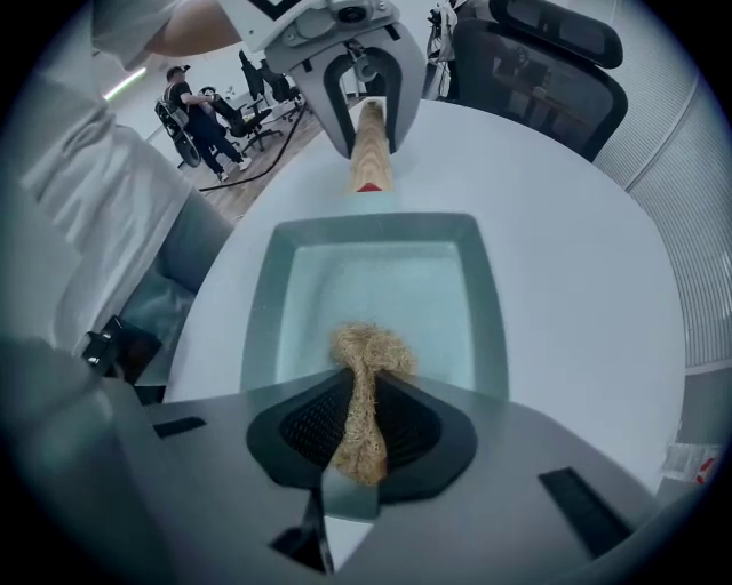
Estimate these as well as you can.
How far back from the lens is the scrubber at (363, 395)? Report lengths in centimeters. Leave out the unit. 10
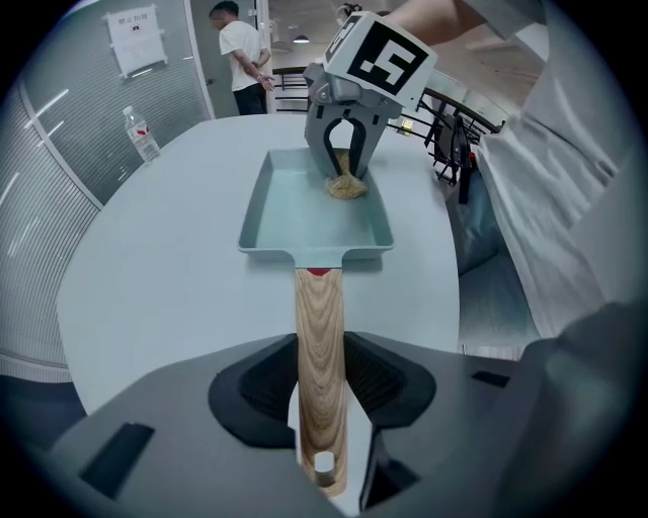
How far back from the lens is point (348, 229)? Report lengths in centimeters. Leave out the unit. 19
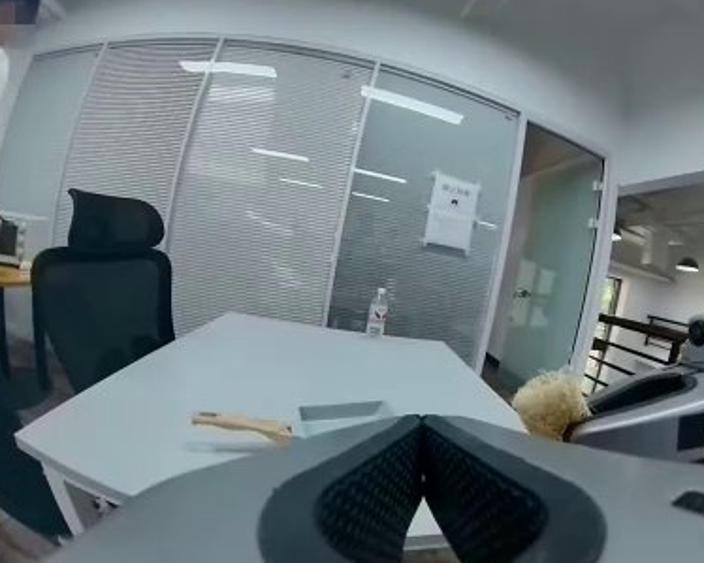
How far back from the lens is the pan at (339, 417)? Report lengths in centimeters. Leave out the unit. 56
